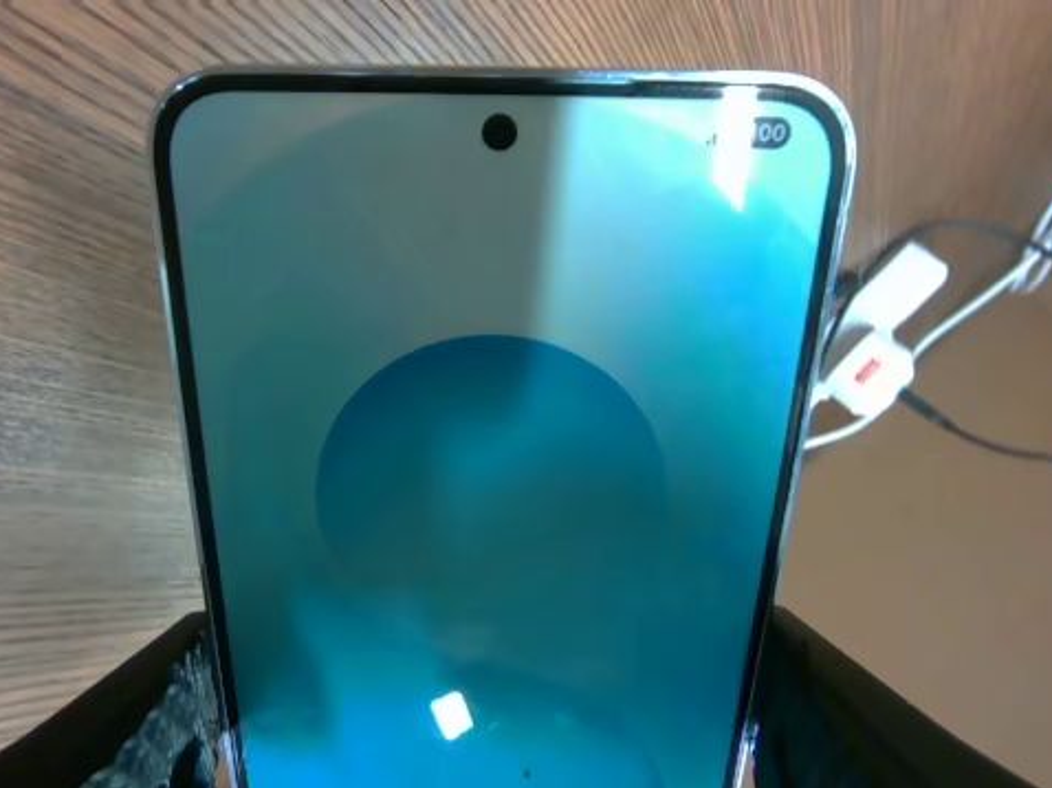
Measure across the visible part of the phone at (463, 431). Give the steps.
True size ~ 6.7 cm
Edge pixels: (185, 431), (804, 431)
Size in the image = 804 - 185 = 619 px
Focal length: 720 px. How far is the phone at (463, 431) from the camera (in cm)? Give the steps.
Depth = focal length * true size / size in the image = 720 * 6.7 / 619 = 7.8 cm
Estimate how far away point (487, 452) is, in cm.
7.9
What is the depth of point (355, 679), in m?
0.088
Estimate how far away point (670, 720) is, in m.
0.089
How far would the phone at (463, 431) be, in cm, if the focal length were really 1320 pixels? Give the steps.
Depth = focal length * true size / size in the image = 1320 * 6.7 / 619 = 14.3 cm
